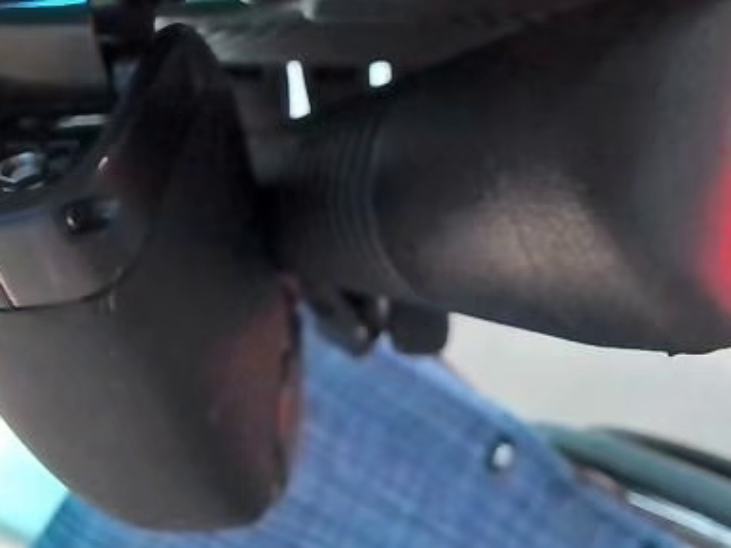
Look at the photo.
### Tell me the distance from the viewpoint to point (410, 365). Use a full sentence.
The camera is separated from point (410, 365) by 0.233 m.

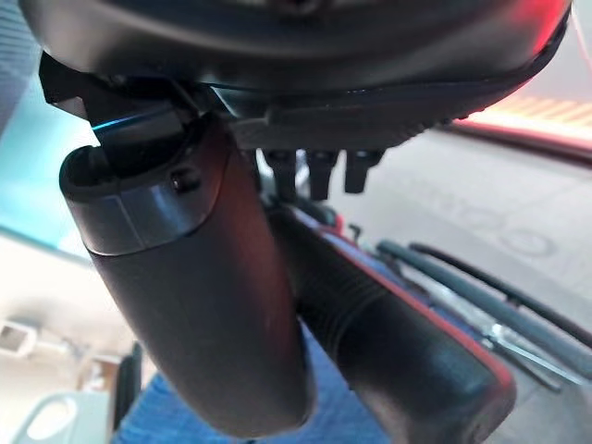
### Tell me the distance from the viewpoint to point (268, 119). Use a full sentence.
The camera is separated from point (268, 119) by 0.070 m.

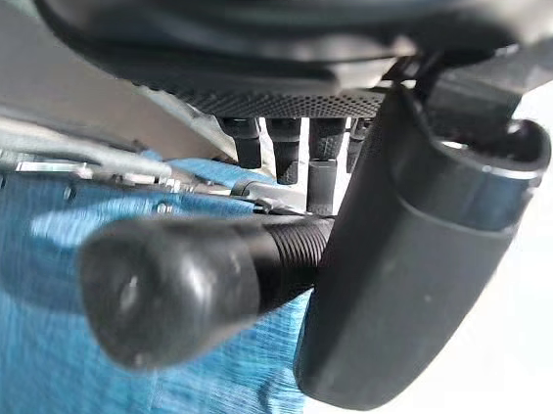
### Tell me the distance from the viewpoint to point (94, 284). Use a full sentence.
The camera is separated from point (94, 284) by 0.060 m.

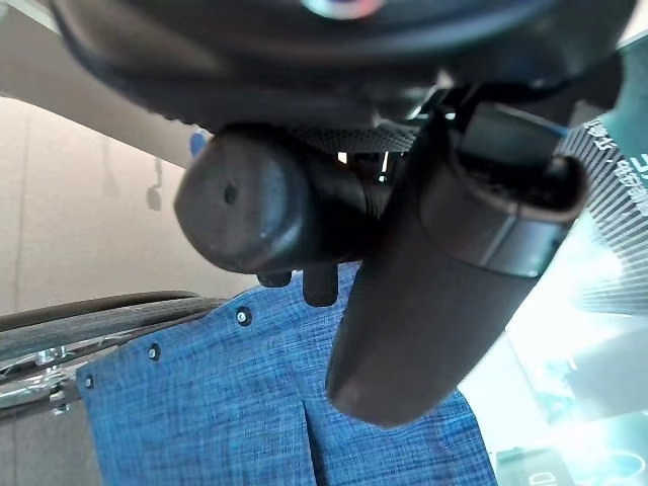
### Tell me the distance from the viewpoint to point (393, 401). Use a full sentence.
The camera is separated from point (393, 401) by 0.068 m.

